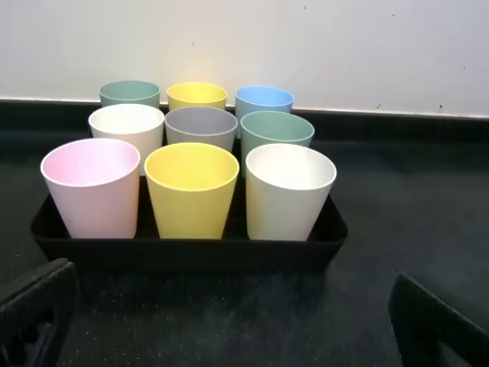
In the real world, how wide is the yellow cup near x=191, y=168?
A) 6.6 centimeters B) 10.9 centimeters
A) 6.6 centimeters
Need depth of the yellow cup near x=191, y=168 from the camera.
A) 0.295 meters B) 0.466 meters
A) 0.295 meters
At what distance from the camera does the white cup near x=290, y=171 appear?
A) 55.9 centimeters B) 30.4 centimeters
B) 30.4 centimeters
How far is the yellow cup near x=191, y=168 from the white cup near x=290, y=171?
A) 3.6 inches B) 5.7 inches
A) 3.6 inches
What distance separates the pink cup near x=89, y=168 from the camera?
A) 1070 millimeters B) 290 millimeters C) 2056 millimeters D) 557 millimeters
B) 290 millimeters
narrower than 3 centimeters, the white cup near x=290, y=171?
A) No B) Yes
A) No
